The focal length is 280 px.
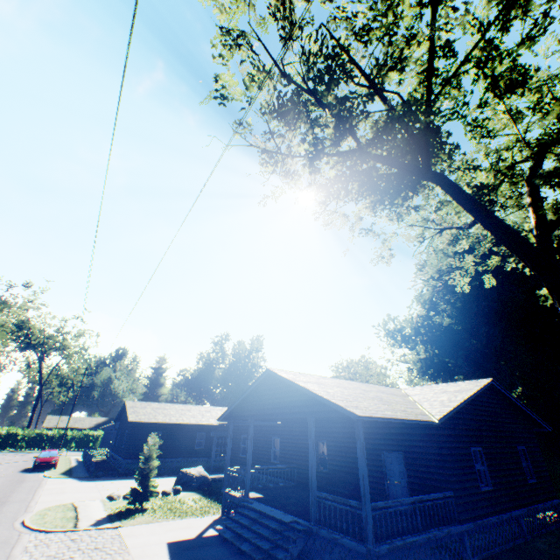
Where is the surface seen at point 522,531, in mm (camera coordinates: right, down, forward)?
(10806, 11195, 12461)

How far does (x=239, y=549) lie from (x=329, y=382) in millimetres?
7252

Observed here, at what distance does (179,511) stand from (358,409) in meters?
12.6

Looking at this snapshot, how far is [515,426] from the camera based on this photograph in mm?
15773

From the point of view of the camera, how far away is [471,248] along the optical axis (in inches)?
1141

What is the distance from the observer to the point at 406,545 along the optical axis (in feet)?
28.0

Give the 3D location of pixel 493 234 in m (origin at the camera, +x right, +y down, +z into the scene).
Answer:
(5.46, -1.16, 7.18)

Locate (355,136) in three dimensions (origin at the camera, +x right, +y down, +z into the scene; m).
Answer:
(2.78, -5.29, 10.29)

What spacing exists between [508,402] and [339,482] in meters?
10.8

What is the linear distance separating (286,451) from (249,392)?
753cm

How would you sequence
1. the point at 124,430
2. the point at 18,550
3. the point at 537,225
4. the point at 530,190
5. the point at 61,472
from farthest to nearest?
the point at 124,430
the point at 61,472
the point at 18,550
the point at 530,190
the point at 537,225

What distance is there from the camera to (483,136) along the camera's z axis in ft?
31.7

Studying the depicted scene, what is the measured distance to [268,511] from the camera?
37.2 ft

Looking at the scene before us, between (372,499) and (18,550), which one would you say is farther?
(372,499)

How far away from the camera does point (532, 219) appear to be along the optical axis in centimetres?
725

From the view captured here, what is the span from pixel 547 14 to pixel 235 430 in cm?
2943

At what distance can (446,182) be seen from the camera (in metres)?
8.33

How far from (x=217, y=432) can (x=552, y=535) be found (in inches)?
1027

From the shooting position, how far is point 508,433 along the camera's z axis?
15.0 metres

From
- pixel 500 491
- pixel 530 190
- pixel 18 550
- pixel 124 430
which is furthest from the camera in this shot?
pixel 124 430

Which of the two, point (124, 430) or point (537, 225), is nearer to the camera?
point (537, 225)

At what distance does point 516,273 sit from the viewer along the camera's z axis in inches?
1095

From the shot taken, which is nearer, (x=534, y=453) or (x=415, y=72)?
(x=415, y=72)
